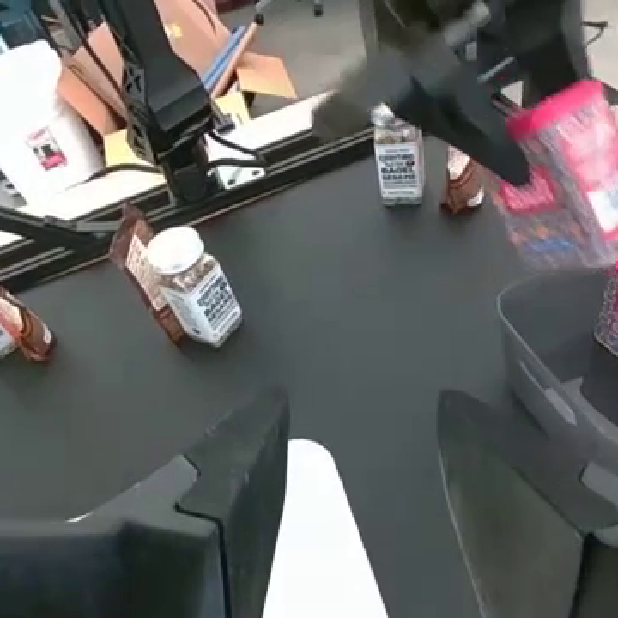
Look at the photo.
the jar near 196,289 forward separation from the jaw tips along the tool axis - 33.8 centimetres.
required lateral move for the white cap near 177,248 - Left.
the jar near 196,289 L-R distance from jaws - 10.9 centimetres to the left.
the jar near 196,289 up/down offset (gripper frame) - 8.8 centimetres down.
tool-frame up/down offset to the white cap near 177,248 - 5.4 centimetres down.
